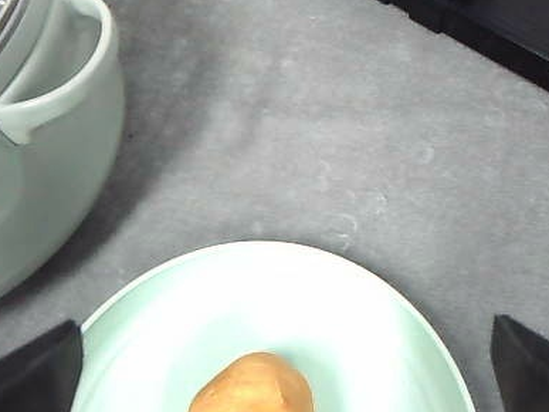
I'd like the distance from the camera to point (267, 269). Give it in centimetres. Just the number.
32.6
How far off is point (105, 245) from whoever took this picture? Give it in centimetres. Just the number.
36.4
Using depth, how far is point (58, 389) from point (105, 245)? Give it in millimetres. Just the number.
257
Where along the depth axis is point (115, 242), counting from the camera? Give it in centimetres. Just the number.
36.4
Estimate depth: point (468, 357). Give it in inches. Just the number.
12.2
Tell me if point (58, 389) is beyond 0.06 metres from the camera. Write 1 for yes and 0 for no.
1
